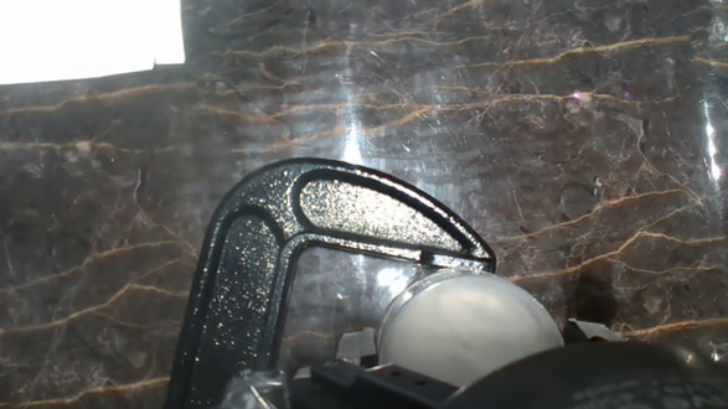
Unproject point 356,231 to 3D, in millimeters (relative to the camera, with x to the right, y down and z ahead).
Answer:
(-4, 13, 272)

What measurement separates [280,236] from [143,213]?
0.242ft

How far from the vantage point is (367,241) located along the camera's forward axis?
271mm

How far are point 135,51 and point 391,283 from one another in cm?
17.7

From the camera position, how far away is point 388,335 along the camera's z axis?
20.6 centimetres

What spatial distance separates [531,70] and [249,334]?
0.195m

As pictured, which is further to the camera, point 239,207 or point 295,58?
point 295,58

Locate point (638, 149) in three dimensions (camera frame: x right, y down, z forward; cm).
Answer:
(14.1, -2.8, 28.8)

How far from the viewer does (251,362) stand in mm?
268

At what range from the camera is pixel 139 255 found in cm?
28.4

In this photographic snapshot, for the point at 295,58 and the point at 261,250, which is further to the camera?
the point at 295,58

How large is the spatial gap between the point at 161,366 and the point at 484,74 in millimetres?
220

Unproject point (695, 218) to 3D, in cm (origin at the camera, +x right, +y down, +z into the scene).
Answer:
(16.9, 0.7, 28.5)

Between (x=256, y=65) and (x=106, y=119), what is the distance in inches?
3.20

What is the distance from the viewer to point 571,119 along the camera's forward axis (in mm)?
290

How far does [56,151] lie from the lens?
0.288m

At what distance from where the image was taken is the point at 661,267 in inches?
11.14

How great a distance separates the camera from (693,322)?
0.281 m

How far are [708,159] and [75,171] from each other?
323 mm

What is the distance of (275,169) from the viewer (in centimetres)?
27.3

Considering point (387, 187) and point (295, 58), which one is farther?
point (295, 58)
